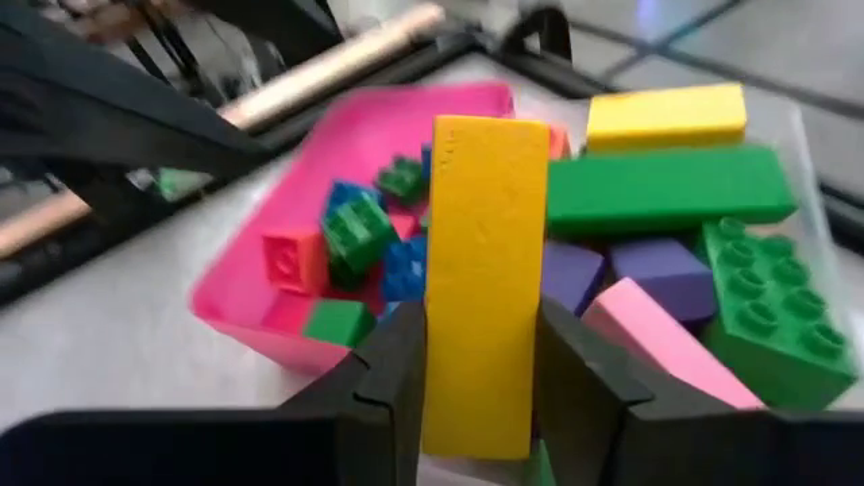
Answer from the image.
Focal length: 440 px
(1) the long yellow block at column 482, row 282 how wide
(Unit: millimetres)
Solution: I'd estimate 25 mm.
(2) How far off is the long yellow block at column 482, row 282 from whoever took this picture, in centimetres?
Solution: Around 9.7 cm.
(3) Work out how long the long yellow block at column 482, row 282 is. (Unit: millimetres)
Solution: My estimate is 76 mm.
